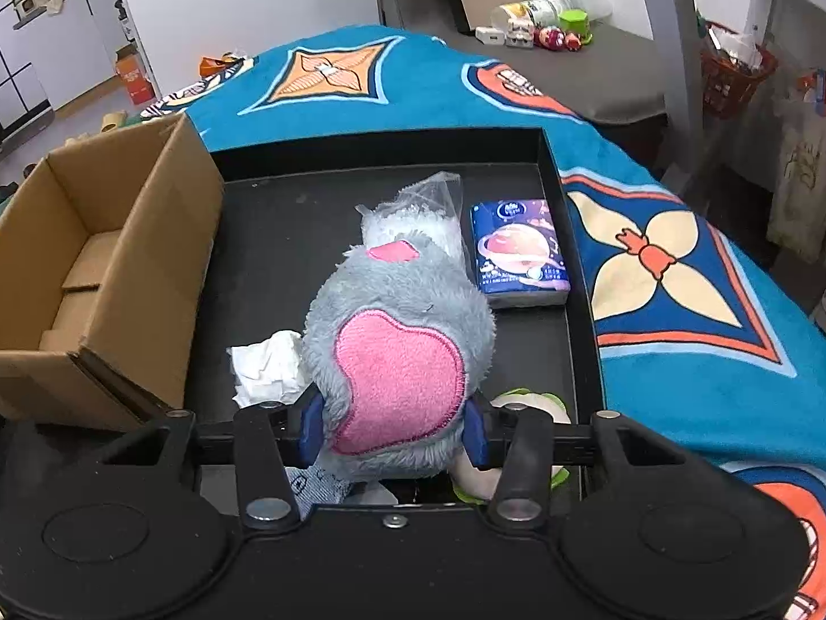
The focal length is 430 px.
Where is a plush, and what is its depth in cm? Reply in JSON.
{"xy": [400, 328], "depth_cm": 12.2}
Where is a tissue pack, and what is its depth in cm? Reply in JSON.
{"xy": [520, 269], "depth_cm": 23.1}
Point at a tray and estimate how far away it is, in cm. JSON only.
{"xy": [289, 217], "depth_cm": 31.5}
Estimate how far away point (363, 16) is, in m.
1.47
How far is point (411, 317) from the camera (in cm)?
12.3
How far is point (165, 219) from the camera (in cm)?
22.1
